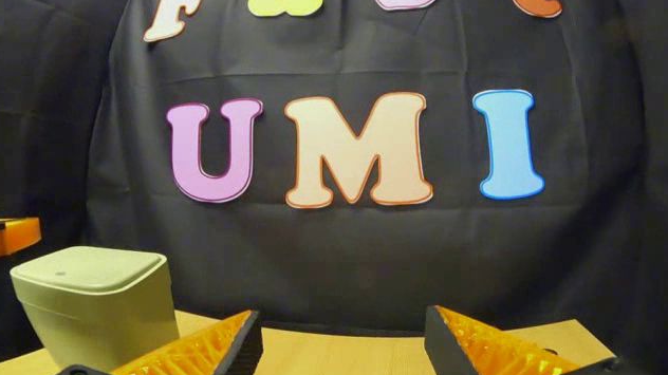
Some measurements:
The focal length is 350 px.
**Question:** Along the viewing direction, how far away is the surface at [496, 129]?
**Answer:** Roughly 73.4 centimeters.

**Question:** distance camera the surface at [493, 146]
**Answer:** 73.3 centimeters from the camera.

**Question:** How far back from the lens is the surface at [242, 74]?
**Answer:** Maybe 87.1 centimeters.

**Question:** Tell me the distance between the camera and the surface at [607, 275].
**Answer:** Its depth is about 66.7 centimeters.

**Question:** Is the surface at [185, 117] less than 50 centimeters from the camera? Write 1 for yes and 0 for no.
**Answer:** 0

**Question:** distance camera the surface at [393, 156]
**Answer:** Estimated at 77.9 centimeters.

